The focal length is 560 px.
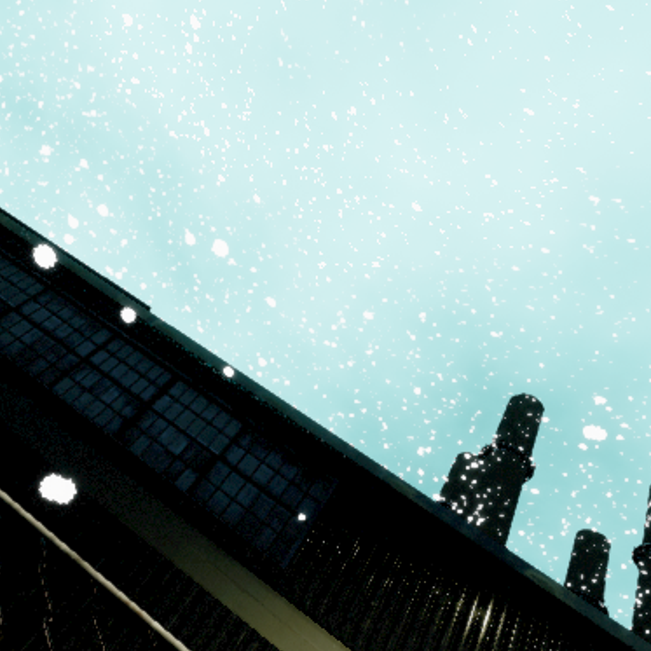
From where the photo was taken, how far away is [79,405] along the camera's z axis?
7.10 m

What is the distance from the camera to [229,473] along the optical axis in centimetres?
719

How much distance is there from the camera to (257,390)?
7.94 meters

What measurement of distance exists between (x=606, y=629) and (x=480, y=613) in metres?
1.51

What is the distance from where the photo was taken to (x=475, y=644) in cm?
665

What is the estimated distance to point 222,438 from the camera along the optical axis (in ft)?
24.7

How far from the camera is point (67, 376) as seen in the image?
7.35 m

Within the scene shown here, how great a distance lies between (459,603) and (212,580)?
297 centimetres

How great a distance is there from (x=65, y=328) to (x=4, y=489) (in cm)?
273

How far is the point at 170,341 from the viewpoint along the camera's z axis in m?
8.15

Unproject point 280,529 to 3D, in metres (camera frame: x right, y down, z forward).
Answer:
(-0.62, 2.56, 6.91)

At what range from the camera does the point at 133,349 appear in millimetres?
8043

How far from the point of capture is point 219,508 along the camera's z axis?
6812 millimetres

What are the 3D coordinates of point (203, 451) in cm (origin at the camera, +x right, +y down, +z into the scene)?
(-169, 171, 729)

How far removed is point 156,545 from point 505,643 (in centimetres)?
414

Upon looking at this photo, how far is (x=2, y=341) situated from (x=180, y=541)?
3911 mm

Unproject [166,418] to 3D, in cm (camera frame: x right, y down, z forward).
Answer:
(-224, 130, 744)

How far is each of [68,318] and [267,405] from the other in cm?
335
